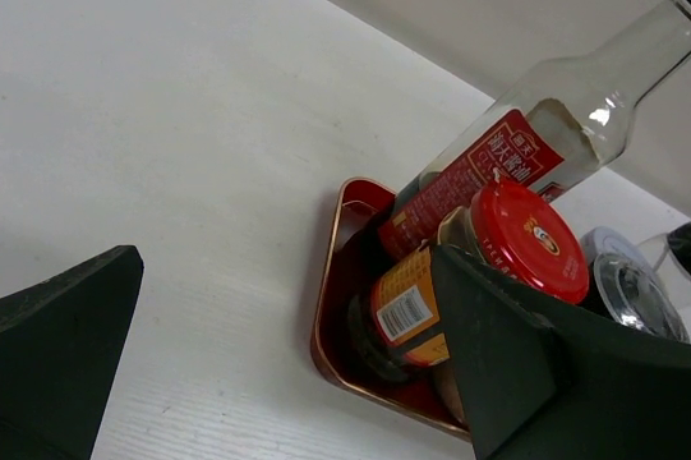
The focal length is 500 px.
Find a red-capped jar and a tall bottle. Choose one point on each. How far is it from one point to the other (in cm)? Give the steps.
Red-capped jar: at (508, 226), depth ≈ 21.7 cm
Tall bottle: at (560, 124), depth ≈ 24.1 cm
Gap in the image plane ≈ 6.0 cm
Depth gap = 24.1 - 21.7 = 2.4 cm
Total distance = √(gap in the image plane² + depth gap²) = √(6.0² + 2.4²) = 6.5 cm
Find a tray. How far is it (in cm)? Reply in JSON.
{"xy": [362, 199], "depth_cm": 38.3}
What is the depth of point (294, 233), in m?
0.344
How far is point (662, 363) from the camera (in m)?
0.060
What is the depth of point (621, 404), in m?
0.063
